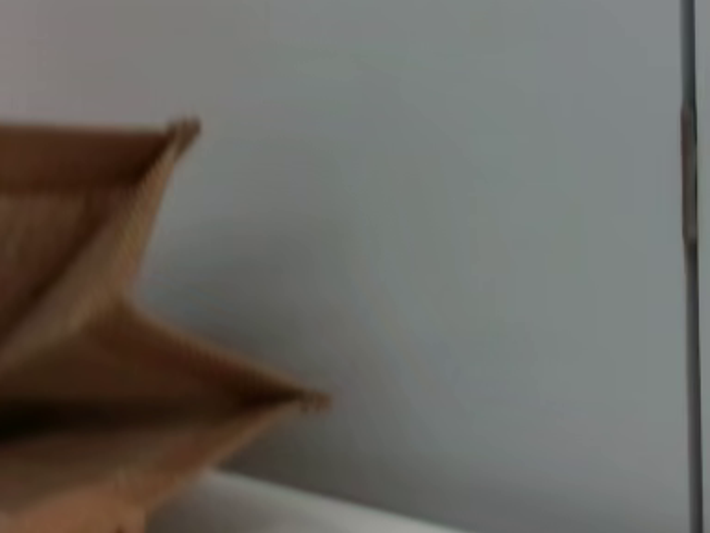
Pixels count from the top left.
How far does the spot at column 272, row 508 sit from the spot at column 537, row 291?
[A] 237 mm
[B] 145 mm
[C] 388 mm
[D] 89 mm
B
what is distance of the spot at column 707, row 532 to the camera
[A] 617 mm
[B] 383 mm
[C] 1597 mm
[D] 992 mm
B
The spot at column 403, row 47 — depth?
[A] 407 mm
[B] 1359 mm
[C] 744 mm
A
Let me check the distance from the spot at column 635, row 202 to the spot at column 403, row 47.
[A] 30 mm
[B] 45 mm
[C] 103 mm
[D] 68 mm
C
Is the spot at column 537, row 291 set back farther from the camera than the spot at column 115, row 93?
[A] Yes
[B] No
B
From the spot at column 707, row 532, how far is the spot at column 537, row 498?
[A] 33 mm
[B] 65 mm
[C] 128 mm
[D] 250 mm
B
